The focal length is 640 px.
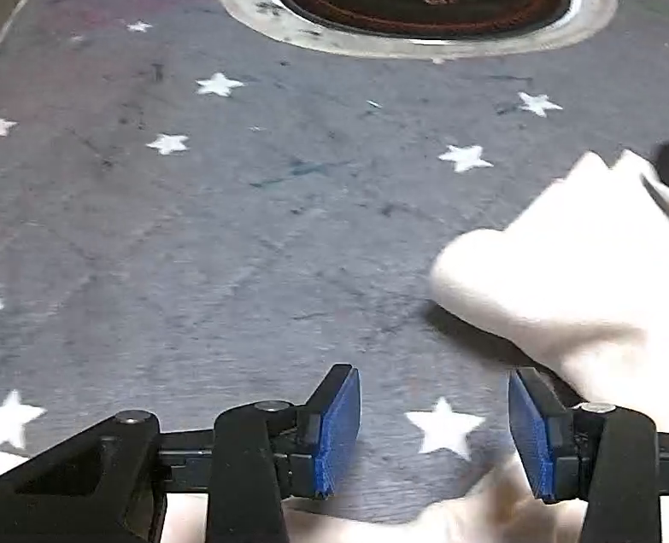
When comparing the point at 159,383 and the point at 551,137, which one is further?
the point at 551,137

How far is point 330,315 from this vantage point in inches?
9.51

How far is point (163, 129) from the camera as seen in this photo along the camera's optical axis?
331mm

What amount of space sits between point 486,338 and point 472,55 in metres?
0.22

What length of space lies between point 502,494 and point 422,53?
0.29 m

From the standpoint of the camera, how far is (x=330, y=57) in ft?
1.24

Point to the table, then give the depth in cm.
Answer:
(107, 173), 30.8 cm

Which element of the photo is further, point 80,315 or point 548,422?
point 80,315

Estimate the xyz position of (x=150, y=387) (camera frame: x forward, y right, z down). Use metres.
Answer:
(0.223, -0.068, 0.042)

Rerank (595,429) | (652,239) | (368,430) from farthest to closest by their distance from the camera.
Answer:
(652,239) → (368,430) → (595,429)

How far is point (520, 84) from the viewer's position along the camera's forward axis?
34.9cm

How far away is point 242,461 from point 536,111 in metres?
0.29

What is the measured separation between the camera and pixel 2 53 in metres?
0.42

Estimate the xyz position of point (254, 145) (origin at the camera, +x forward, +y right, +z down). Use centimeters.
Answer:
(31.6, -4.1, -6.3)

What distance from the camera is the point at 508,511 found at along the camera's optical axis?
0.554 ft

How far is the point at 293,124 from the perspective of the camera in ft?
1.07

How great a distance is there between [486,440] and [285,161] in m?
0.17

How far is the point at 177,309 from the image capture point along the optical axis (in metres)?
0.25
